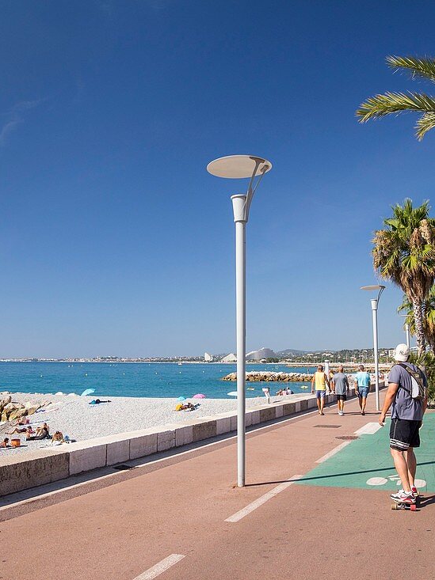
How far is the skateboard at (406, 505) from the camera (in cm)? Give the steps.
Endpoints: (392, 503), (418, 504)
Physical size ~ 30.0 cm
Size in the image = sqrt((418 - 392)**2 + (504 - 503)**2) = 26 px
Focal length ~ 540 px
Depth = focal length * physical size / size in the image = 540 * 30.0 / 26 = 623.1 cm
